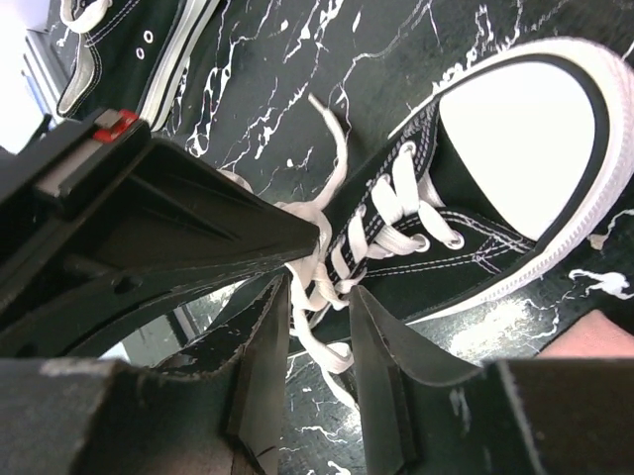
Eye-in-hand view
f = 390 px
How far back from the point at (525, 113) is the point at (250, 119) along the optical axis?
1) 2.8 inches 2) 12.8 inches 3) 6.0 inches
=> 3)
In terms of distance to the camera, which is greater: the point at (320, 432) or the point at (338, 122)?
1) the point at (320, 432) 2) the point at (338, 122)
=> 1)
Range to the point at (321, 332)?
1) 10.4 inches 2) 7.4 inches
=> 2)
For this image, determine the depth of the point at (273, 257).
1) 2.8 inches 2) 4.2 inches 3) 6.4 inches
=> 3)
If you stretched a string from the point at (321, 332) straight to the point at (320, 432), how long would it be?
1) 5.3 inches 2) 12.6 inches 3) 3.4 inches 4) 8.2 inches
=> 1)
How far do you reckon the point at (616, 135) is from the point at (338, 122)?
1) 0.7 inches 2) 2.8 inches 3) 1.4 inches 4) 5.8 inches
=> 4)
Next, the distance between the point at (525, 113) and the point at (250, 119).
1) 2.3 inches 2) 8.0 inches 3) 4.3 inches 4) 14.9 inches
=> 2)
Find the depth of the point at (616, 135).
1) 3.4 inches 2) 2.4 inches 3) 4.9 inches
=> 3)
